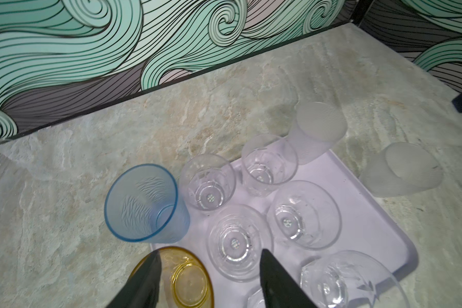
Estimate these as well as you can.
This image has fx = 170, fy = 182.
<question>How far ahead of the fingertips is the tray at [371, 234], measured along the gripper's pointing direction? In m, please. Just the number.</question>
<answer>0.140</answer>
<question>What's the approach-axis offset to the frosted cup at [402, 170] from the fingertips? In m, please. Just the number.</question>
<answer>0.156</answer>
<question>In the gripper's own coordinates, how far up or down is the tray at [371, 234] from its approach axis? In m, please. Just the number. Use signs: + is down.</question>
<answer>0.148</answer>
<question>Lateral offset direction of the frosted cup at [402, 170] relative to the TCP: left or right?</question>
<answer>right</answer>
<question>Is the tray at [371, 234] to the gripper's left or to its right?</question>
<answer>right</answer>
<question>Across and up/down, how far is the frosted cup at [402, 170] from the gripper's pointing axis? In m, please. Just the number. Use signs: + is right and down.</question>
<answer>(0.287, 0.043)</answer>
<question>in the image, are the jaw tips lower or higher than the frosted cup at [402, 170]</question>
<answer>lower</answer>
